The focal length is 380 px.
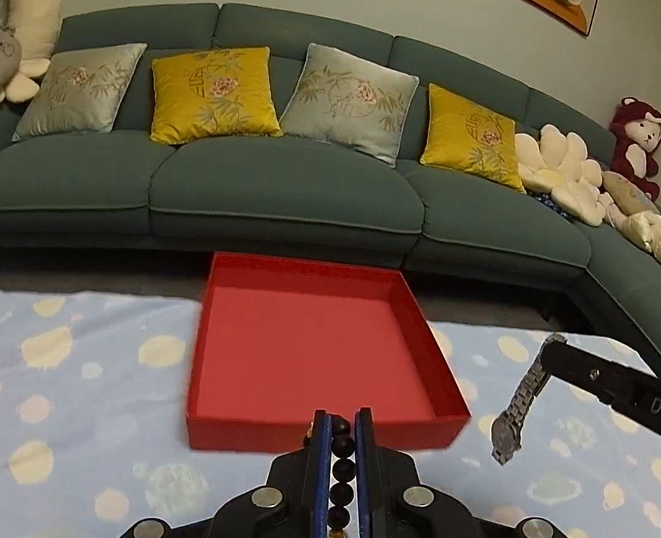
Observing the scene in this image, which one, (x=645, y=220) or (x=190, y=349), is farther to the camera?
(x=645, y=220)

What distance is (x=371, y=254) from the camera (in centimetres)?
106.8

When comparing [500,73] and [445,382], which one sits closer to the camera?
[445,382]

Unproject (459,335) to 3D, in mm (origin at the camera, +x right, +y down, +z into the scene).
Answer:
(173, 87, 489)

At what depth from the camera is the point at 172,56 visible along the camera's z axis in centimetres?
119.1

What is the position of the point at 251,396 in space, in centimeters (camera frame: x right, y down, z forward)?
(-7.5, 11.7, 34.0)

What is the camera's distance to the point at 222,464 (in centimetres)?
27.1

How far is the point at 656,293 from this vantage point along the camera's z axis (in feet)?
2.948

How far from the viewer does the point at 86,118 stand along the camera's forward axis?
100.4 cm

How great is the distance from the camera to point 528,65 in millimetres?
1542

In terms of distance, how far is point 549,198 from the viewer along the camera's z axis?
1.306m

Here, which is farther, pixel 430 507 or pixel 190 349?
pixel 190 349

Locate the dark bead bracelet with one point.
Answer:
(343, 474)

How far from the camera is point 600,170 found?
157.5cm

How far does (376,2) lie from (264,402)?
1647 millimetres

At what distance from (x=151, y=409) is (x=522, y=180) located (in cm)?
146.0

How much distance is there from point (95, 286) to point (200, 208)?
0.467 m

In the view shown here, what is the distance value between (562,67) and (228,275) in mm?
2041
